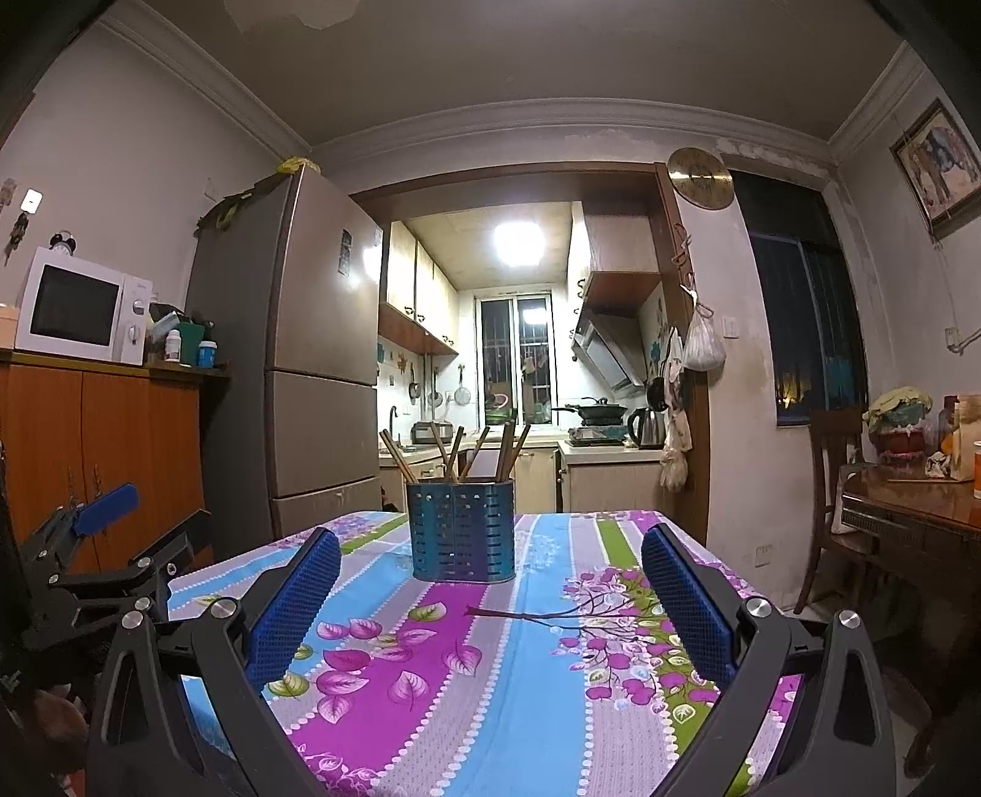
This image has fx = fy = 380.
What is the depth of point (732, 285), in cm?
130.7
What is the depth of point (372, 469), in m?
1.362
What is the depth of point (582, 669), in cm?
25.9
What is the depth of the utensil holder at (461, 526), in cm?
52.0
